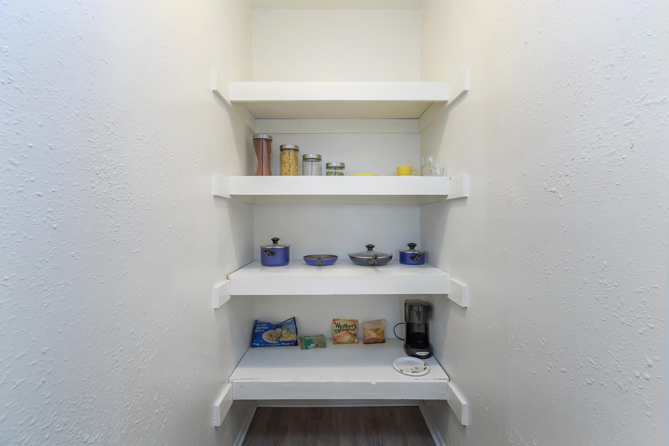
### camera to the white pantry shelf at (340, 189) distance pls
(Unit: metres)
1.73 m

### Work out how far the empty top shelf at (338, 99) is from the camera's viewpoint. (Unit: metres)
1.73 m

### Can you tell how far the plastic food packaging at (275, 334) is from the camera, in metres?
2.13 m

### From the viewpoint of this shot, is the tall glass jar at (263, 154) under 3.6 m away? Return a boolean.
true

